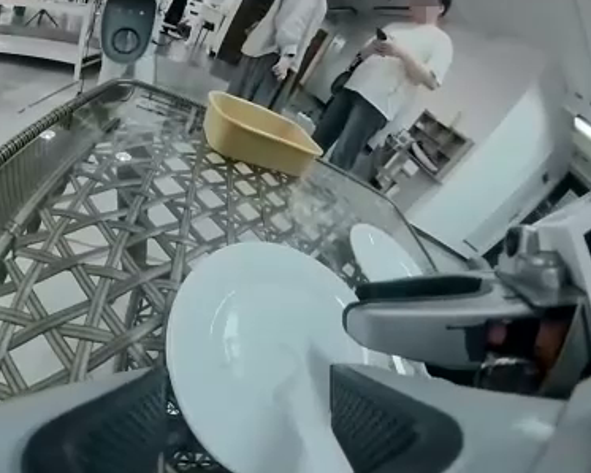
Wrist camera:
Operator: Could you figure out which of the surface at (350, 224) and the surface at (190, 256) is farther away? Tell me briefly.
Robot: Looks like the surface at (350, 224).
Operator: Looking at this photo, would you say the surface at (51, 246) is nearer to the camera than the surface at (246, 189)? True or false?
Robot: True.
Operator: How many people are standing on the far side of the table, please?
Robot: Two people
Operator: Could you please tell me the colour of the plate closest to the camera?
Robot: The plate closest to the camera is white.
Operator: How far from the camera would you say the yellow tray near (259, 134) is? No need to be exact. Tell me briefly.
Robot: Maybe 0.27 meters.
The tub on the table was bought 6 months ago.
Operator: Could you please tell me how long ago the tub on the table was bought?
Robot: 6 months ago
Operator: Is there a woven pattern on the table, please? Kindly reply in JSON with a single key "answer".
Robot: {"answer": "yes"}
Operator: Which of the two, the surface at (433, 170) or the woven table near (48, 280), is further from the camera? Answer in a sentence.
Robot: I'd go with the surface at (433, 170).
